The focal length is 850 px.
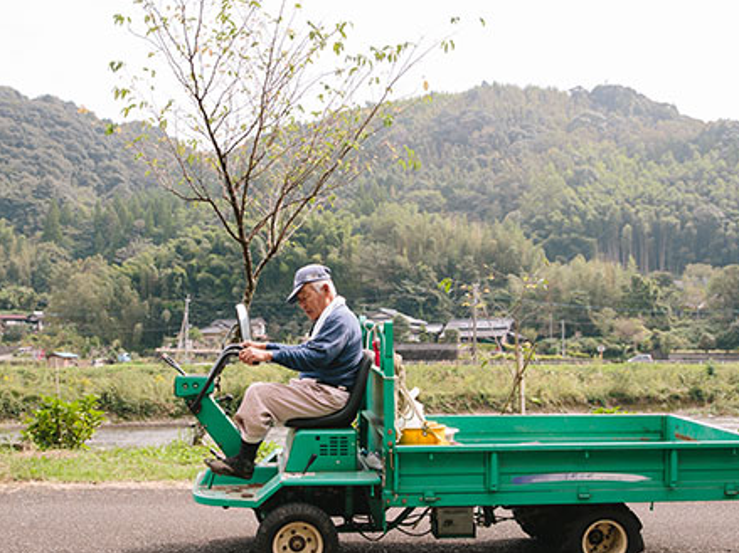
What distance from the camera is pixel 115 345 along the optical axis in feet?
241

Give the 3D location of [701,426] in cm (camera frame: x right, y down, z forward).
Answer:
(258, 117, 660)

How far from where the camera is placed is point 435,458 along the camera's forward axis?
5.38 meters

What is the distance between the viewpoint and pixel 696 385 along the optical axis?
116 feet

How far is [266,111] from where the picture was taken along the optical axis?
427 inches

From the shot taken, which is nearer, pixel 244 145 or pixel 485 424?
pixel 485 424

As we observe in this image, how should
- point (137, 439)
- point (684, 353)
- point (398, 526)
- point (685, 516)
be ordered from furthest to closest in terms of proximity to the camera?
point (684, 353)
point (137, 439)
point (685, 516)
point (398, 526)

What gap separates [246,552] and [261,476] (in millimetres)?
727

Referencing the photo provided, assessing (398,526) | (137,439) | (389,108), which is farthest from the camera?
(137,439)

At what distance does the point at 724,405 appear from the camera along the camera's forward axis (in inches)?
1280

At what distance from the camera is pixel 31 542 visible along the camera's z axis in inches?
258

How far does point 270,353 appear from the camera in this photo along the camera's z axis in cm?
550

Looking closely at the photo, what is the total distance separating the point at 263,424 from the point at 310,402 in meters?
0.34

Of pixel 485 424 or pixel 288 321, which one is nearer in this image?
pixel 485 424

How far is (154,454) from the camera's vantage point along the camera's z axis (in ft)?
38.3

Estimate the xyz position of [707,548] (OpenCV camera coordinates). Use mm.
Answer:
(2680, 2160, 6684)

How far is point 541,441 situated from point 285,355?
8.15 feet

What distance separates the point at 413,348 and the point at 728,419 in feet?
88.5

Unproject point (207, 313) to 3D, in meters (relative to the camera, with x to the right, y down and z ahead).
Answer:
(-15.12, 3.47, 79.66)

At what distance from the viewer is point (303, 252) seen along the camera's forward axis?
7931 centimetres

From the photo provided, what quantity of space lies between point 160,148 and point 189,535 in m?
5.87

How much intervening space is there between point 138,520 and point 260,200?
17.8 feet

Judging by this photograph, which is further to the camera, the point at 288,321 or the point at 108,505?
the point at 288,321
